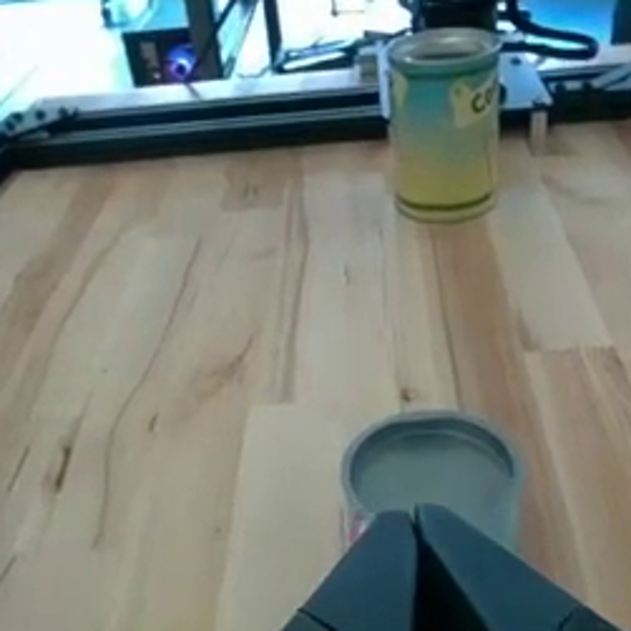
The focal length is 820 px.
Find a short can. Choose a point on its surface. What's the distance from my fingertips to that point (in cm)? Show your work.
Where the fingertips would meet: pixel (408, 543), depth ≈ 11.0 cm
Short can: pixel (428, 458), depth ≈ 30.6 cm
Ahead = object depth - fingertip depth = 30.6 - 11.0 = 19.6 cm
Right of the fingertips ≈ 2.6 cm
Down from the fingertips ≈ 0.3 cm
Distance = √(ahead² + right² + down²) = √(19.6² + 2.6² + 0.3²) = 19.8 cm
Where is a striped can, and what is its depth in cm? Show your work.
Location: (443, 61)
Edge pixels: (443, 28), (443, 219)
Size in pixels = 219 - 28 = 191 px
Actual size ≈ 11.4 cm
Depth = focal length × actual size / size in pixels = 820 × 11.4 / 191 = 48.9 cm
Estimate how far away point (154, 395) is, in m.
0.397
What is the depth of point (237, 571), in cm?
30.6
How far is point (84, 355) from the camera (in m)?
0.430
